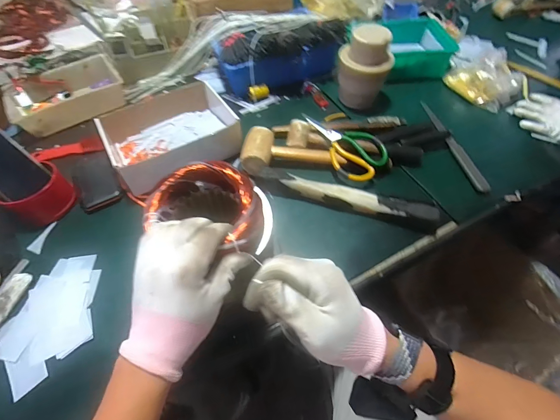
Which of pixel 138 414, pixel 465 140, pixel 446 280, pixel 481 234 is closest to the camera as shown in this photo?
pixel 138 414

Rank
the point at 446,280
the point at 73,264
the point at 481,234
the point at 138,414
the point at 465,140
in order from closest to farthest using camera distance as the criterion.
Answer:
the point at 138,414 → the point at 73,264 → the point at 465,140 → the point at 481,234 → the point at 446,280

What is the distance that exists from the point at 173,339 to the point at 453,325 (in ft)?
3.494

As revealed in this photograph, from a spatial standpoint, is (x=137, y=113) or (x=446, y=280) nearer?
(x=137, y=113)

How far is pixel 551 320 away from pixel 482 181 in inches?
21.39

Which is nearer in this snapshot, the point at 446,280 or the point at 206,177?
the point at 206,177

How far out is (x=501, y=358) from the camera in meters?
0.796

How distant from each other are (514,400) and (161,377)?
0.318m

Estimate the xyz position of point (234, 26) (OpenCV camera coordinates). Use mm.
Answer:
(-117, -478, 781)

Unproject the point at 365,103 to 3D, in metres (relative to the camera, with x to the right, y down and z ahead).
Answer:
(0.207, -0.259, 0.729)

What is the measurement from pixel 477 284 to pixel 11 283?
1.166 meters

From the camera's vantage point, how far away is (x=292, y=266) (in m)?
0.240

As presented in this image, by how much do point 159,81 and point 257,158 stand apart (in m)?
0.469

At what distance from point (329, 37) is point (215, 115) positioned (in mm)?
333

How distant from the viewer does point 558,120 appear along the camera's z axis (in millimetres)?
644

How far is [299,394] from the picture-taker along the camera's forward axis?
3.306ft

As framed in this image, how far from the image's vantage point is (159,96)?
2.228ft

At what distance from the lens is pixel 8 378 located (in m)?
0.398

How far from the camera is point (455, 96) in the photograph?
2.463 feet

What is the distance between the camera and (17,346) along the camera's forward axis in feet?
1.387

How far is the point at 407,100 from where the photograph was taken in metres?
0.676

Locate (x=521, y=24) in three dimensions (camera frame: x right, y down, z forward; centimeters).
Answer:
(82.0, -62.8, 102.0)

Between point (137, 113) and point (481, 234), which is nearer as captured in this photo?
point (137, 113)
